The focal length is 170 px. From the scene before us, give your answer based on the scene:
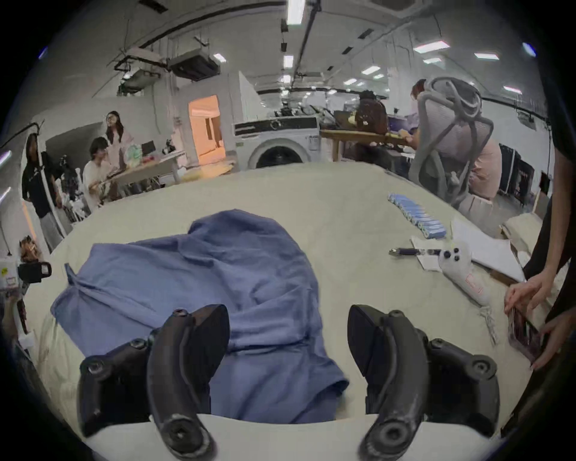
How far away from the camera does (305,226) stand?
1.158ft

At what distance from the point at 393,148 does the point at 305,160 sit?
26.51 inches

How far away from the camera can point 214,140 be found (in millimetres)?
5106

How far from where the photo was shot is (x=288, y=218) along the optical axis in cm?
38.4

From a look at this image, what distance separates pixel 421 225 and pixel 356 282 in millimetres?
242

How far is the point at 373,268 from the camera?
239 mm

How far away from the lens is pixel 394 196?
44.0 centimetres

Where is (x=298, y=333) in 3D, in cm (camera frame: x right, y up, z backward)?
(1.1, -10.4, -15.2)

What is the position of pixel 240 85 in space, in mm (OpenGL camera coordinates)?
(-1561, 4737, -4118)

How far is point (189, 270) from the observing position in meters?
0.243

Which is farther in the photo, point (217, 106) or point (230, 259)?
point (217, 106)

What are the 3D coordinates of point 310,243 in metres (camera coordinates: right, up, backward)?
(0.041, -0.023, -0.303)

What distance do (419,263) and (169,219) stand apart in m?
0.633

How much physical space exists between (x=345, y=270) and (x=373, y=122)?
1.193 metres

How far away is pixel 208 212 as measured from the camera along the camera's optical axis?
1.491ft

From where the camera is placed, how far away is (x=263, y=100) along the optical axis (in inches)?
222.52

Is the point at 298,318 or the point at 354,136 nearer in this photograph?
the point at 298,318

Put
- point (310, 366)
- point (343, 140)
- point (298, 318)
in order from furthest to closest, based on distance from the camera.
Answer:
point (343, 140), point (298, 318), point (310, 366)

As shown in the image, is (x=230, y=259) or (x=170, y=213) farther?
(x=170, y=213)

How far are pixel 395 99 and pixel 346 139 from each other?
5.546 meters

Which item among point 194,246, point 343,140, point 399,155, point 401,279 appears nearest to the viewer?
point 401,279

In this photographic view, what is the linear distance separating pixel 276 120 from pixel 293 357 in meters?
1.205

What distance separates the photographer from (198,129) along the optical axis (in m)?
4.784
